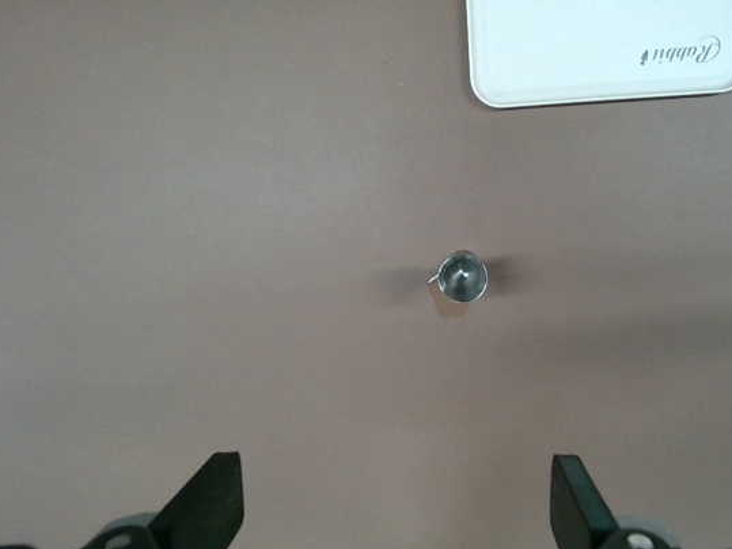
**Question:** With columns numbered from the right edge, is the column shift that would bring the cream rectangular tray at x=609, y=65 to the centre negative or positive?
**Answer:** Positive.

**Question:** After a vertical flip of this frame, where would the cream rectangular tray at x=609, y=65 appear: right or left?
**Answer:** Right.

